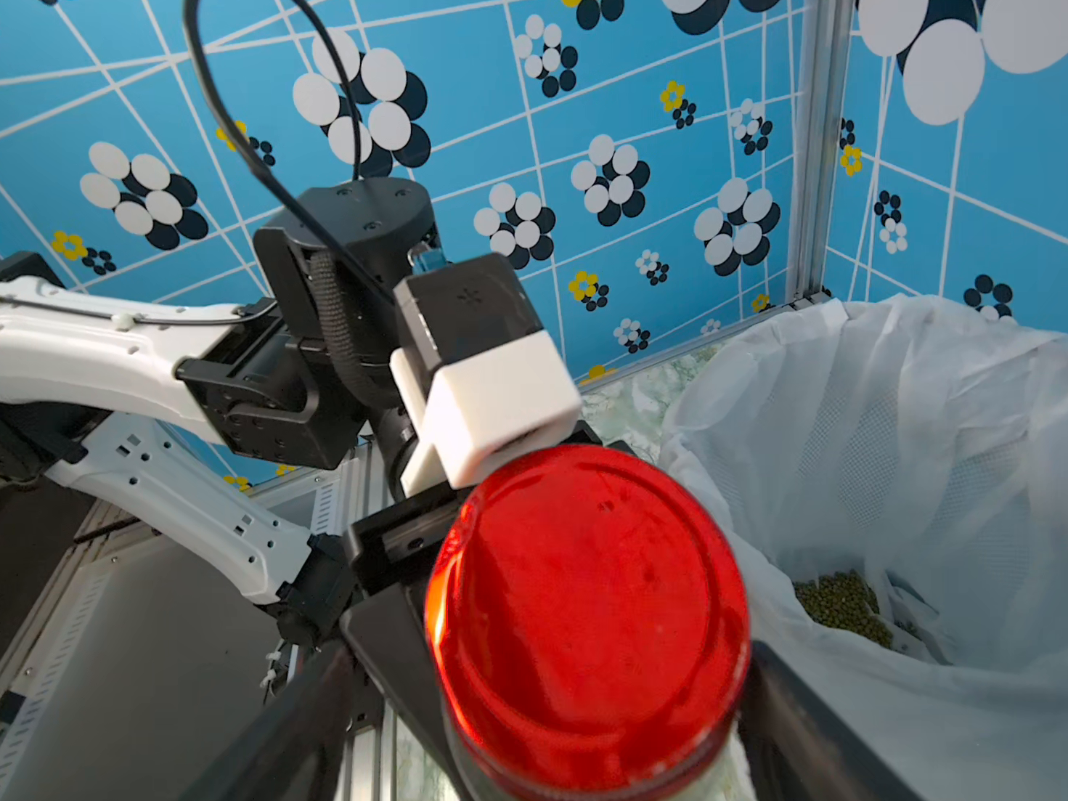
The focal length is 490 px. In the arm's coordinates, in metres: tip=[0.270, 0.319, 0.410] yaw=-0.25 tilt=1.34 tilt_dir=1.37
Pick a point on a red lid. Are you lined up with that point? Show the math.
Red lid: pixel (592, 629)
Going straight down, the gripper lands at: (533, 669)
Offset right in the image: about 0.014 m
Offset up in the image: about -0.003 m
Image right, in the arm's axes = (cos(yaw), sin(yaw)) = (cos(-0.25), sin(-0.25)) = (0.969, -0.247)
Image up, in the arm's axes = (-sin(yaw), cos(yaw)) = (0.247, 0.969)
Move = offset right * image right + offset up * image up = 0.014 * (0.969, -0.247) + (-0.003) * (0.247, 0.969) = (0.013, -0.006) m
New position = tip + move = (0.270, 0.319) + (0.013, -0.006) = (0.283, 0.313) m
Length of the move = sqrt(0.013^2 + (-0.006)^2) = 0.014 m
Lined up (within 0.02 m)? 0.014 < 0.02, so yes
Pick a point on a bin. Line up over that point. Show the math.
Bin: pixel (936, 457)
Going straight down, the gripper lands at: (533, 669)
Offset right in the image: about 0.247 m
Offset up in the image: about 0.200 m
Image right, in the arm's axes = (cos(yaw), sin(yaw)) = (cos(-0.25), sin(-0.25)) = (0.969, -0.247)
Image up, in the arm's axes = (-sin(yaw), cos(yaw)) = (0.247, 0.969)
Move = offset right * image right + offset up * image up = 0.247 * (0.969, -0.247) + 0.200 * (0.247, 0.969) = (0.289, 0.133) m
New position = tip + move = (0.270, 0.319) + (0.289, 0.133) = (0.559, 0.452) m
Length of the move = sqrt(0.289^2 + 0.133^2) = 0.318 m
Lined up already (within 0.02 m)? 0.318 >= 0.02, so no
